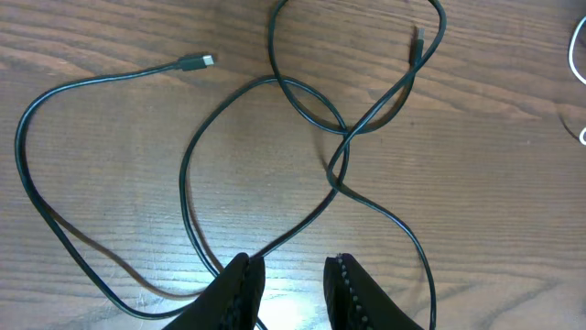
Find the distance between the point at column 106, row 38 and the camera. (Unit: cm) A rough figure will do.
24
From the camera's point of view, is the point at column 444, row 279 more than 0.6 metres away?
No
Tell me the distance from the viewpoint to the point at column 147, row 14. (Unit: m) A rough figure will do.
0.25
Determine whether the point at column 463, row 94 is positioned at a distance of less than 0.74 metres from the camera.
Yes
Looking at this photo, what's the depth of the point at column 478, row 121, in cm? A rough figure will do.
31
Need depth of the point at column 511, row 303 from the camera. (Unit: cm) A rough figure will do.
32
